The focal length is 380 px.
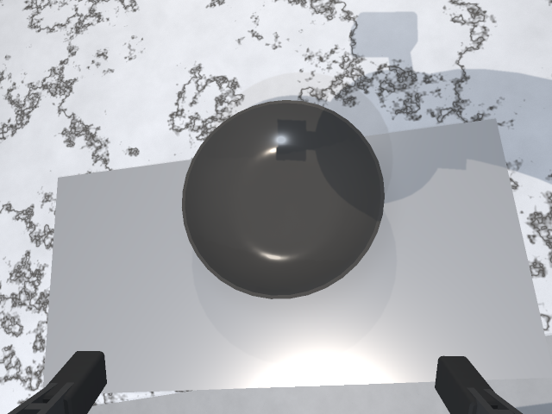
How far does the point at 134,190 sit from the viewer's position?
39.9cm

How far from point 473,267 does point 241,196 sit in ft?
0.711

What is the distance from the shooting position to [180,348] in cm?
35.3

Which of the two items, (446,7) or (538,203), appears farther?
(446,7)

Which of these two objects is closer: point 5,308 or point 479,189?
point 479,189

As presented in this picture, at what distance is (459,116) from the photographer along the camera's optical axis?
1.171 feet

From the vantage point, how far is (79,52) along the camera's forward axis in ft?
1.493

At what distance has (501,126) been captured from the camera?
1.141 feet

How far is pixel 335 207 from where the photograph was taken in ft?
1.157

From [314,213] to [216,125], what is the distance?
0.463 ft

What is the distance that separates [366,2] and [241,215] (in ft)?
0.851

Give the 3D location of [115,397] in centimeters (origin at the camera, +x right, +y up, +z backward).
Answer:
(-15.0, -17.7, -35.5)

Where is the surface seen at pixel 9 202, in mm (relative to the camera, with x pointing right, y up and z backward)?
(-296, 5, -425)

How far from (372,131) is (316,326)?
190 millimetres

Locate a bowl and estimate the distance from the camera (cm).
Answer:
(283, 199), 36.4 cm

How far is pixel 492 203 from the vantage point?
33.3 cm

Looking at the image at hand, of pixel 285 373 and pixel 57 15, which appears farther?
pixel 57 15

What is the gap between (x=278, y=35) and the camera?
0.411 meters
